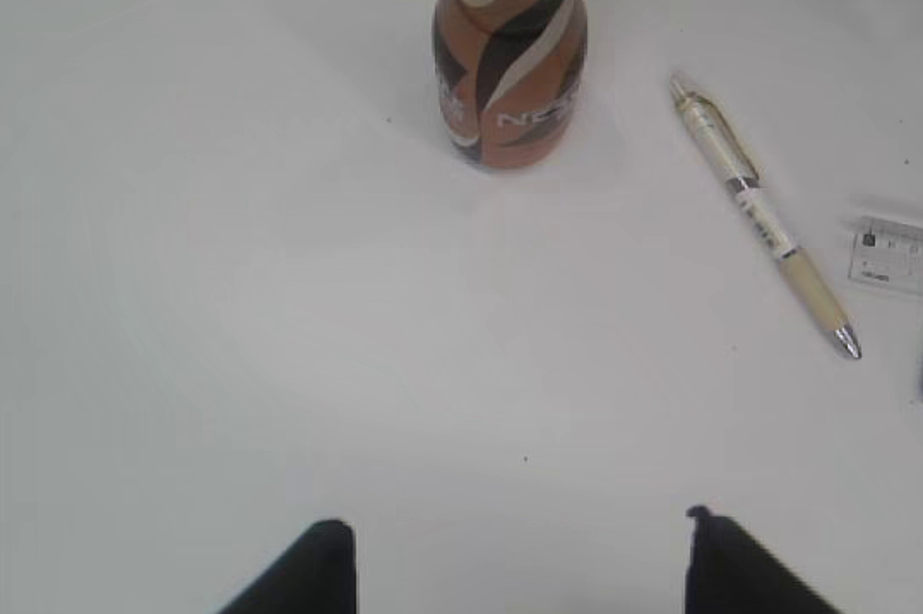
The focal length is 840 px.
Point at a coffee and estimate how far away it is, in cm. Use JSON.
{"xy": [509, 65], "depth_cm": 28.3}
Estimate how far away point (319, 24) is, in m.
0.380
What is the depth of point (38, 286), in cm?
36.4
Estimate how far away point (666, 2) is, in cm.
38.8
